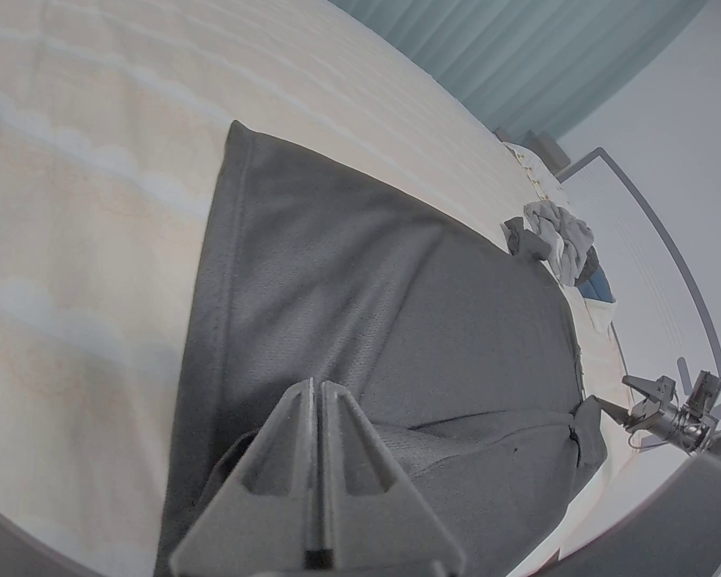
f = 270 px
1. Checking: how far is the spot at pixel (x=174, y=347) from my camera right now? [centimeters] Just the number.
9.0
2. Find the distance between the spot at pixel (x=149, y=465) and the camera. [centimeters] Just the number.
6.9
3. From this vantage point, how far off is the spot at pixel (x=93, y=73)? [centimeters] Just the number.
8.6
4. What depth does the camera see the spot at pixel (x=95, y=111) at? [centimeters] Just the number.
8.5
